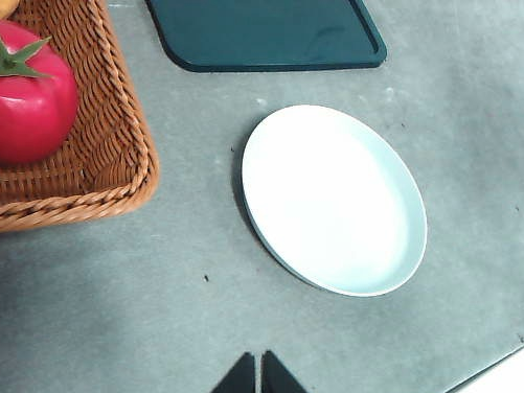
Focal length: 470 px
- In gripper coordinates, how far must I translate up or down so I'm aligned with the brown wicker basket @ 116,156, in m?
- 0.021 meters up.
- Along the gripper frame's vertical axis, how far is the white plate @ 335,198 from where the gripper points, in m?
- 0.035 meters down.
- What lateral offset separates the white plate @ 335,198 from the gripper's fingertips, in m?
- 0.069 meters right.
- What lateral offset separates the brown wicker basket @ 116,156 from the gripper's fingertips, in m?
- 0.094 meters left.
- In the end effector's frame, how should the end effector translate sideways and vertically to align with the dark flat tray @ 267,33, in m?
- 0.007 meters right, 0.108 meters up.
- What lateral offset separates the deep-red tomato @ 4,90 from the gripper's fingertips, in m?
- 0.137 meters left.
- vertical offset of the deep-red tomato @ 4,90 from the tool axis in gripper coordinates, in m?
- 0.062 meters up.
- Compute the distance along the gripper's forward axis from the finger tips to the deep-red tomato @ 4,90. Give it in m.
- 0.165 meters.
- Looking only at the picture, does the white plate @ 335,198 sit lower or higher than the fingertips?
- Higher.
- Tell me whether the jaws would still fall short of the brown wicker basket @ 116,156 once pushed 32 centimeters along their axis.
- No.
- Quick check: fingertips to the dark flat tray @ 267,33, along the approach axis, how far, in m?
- 0.422 meters.
